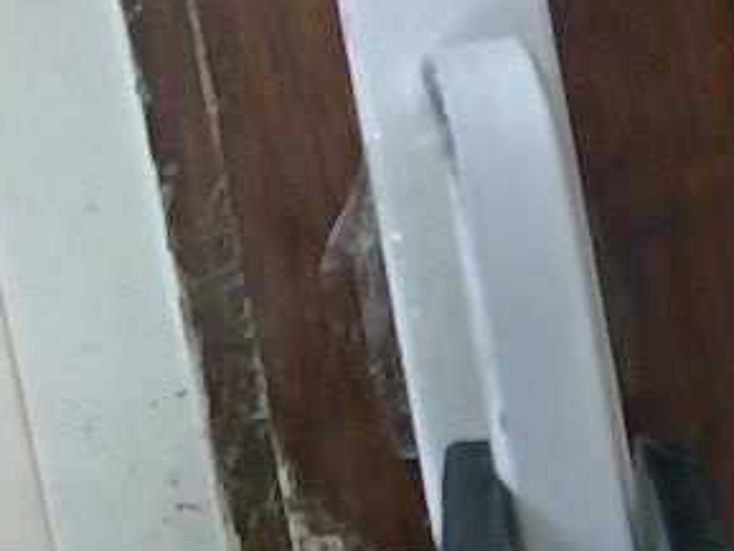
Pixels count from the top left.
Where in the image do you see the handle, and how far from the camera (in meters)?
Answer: <509, 270>, 0.141 meters
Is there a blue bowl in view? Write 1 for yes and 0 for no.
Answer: 0
